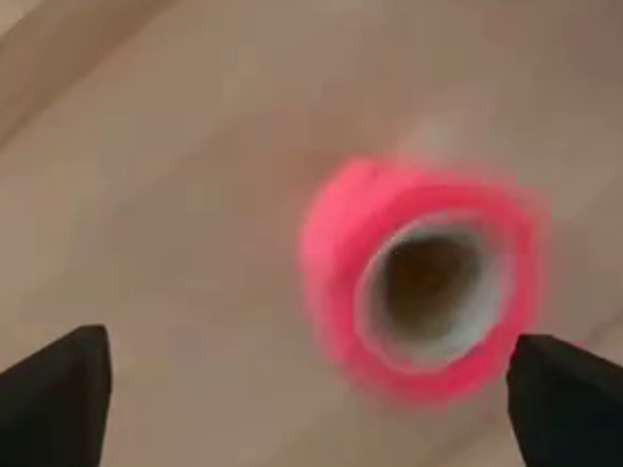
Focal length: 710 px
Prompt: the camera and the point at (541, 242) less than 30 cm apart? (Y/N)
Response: Y.

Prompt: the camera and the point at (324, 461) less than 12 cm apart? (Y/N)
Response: N.

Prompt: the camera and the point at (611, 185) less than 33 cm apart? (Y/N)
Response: Y.

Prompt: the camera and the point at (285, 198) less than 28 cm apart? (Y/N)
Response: Y.

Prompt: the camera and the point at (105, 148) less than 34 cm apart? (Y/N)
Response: Y.

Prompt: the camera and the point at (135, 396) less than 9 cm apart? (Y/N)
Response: N.

